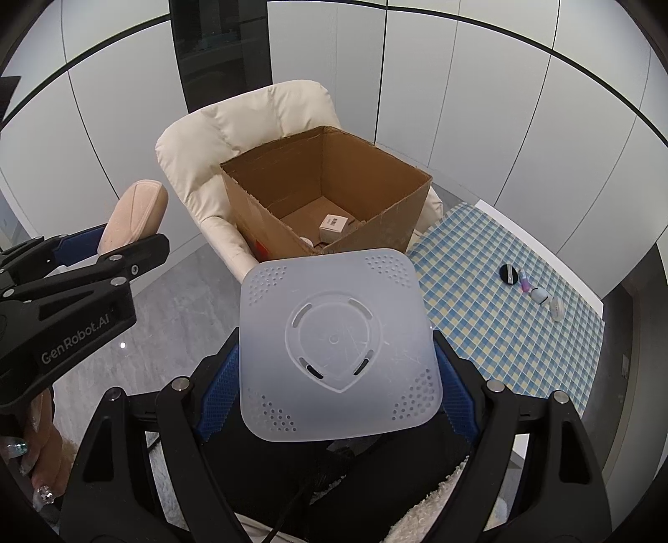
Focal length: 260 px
**From where this photo was taken, how far away is pixel (530, 244)? Answer in a sentence.**
Measured from the camera, pixel (530, 244) is 22.8 inches away.

**As seen in the photo, which lies farther from the camera: pixel (484, 67) or pixel (208, 206)? Answer in a sentence.**
Out of pixel (484, 67) and pixel (208, 206), the one further from the camera is pixel (484, 67).

**Is the gap between the camera and pixel (428, 153) smaller than 80 inches? Yes or no?**
yes

**Estimate the true distance between pixel (428, 153) and pixel (277, 207). Answer in a sentence.**
The straight-line distance between pixel (428, 153) and pixel (277, 207) is 45.9 inches.

